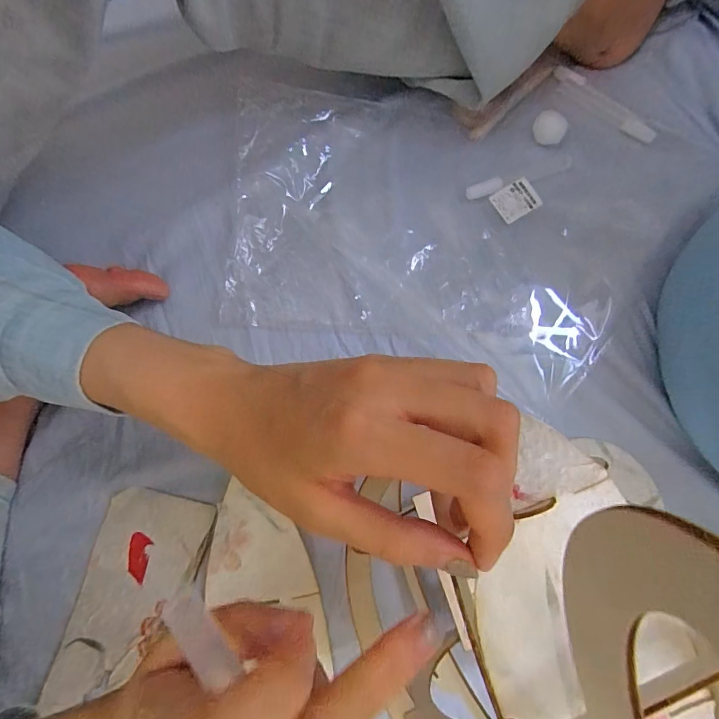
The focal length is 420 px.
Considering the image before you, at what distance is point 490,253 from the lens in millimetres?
361

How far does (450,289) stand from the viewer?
0.36 meters

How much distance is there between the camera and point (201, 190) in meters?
0.37

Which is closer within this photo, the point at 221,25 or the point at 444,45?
the point at 221,25

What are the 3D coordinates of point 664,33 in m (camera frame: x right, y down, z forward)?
(0.295, -0.315, 0.406)

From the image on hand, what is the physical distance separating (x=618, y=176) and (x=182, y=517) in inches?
18.28

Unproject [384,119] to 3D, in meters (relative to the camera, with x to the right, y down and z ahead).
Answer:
(0.023, -0.220, 0.385)

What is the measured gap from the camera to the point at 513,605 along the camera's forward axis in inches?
6.44

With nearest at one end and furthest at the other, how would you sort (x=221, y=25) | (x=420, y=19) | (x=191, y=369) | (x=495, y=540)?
(x=495, y=540), (x=191, y=369), (x=221, y=25), (x=420, y=19)

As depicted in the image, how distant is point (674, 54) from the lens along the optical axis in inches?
15.98

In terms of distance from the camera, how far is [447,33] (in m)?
0.32

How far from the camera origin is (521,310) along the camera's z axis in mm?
354

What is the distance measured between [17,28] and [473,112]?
0.33m

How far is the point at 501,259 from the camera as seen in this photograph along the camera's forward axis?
0.36 m

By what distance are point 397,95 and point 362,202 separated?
0.11 m

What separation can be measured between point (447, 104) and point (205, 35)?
0.21 m

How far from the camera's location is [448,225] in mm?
367

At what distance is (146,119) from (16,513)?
35.5 centimetres

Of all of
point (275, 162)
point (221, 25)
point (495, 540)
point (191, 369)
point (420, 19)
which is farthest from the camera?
point (275, 162)

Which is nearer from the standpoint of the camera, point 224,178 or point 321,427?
point 321,427

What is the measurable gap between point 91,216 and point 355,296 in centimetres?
24.9

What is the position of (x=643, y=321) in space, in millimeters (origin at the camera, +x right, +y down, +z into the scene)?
(241, -32, 356)

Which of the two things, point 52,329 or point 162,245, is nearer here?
point 52,329
